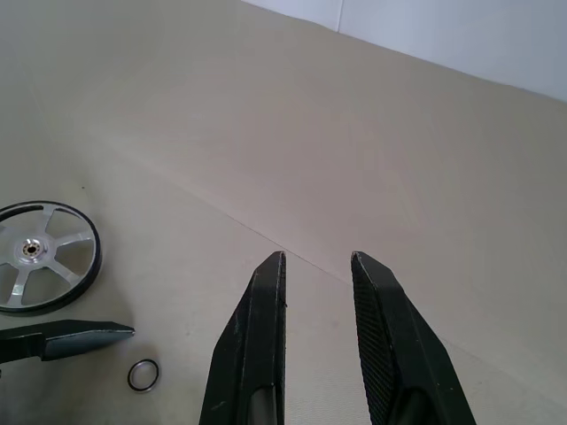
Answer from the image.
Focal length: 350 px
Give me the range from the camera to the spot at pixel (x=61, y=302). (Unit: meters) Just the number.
0.236
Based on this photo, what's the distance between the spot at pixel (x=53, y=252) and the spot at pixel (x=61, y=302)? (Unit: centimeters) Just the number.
4.0
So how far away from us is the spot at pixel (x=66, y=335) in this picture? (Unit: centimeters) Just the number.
20.5
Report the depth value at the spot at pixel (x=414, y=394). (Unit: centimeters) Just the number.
6.1
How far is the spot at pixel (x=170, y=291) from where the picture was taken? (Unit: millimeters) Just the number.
254
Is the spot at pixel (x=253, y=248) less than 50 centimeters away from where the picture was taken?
yes
